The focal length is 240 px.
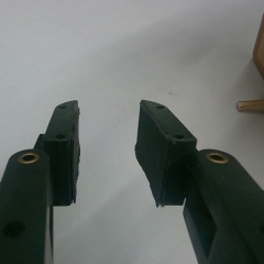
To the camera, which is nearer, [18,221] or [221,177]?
[18,221]

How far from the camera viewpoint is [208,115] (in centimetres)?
21.9

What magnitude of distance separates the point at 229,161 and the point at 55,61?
178 millimetres

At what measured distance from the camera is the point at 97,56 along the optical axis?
0.228 metres

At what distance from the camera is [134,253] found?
0.134 m

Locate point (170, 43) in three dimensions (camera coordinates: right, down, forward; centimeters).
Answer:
(4.0, -9.8, 27.3)

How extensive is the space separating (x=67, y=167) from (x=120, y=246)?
0.250 feet

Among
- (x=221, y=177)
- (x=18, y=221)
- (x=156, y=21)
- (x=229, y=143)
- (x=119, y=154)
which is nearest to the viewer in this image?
(x=18, y=221)

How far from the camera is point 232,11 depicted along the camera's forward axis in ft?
1.186

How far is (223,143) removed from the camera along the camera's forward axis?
20.3cm

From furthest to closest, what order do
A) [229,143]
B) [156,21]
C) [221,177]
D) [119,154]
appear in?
[156,21] → [229,143] → [119,154] → [221,177]

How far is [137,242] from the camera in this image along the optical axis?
13.8 centimetres

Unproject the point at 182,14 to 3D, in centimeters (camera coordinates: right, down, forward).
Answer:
(6.3, -15.1, 32.0)

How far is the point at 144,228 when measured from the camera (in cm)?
14.4

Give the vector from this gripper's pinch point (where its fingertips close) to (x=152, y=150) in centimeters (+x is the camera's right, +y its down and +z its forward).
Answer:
(2.0, 1.2, -1.2)

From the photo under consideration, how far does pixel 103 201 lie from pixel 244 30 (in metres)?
0.302

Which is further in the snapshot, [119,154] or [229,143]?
[229,143]

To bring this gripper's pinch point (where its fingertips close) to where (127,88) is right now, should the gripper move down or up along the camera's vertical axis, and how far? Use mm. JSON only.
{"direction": "up", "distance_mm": 34}

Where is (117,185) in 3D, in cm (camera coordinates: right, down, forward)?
(-1.0, 3.5, 15.5)

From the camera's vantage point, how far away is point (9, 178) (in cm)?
6.3

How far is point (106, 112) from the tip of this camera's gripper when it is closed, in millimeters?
83

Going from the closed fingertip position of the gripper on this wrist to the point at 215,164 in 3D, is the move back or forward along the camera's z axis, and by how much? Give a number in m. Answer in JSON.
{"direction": "back", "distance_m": 0.030}

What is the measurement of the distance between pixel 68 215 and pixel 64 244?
0.016 meters

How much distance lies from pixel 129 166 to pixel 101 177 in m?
0.022

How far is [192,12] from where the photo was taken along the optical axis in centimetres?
33.0

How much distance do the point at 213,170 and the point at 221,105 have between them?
6.72 inches

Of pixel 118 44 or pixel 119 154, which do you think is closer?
pixel 119 154
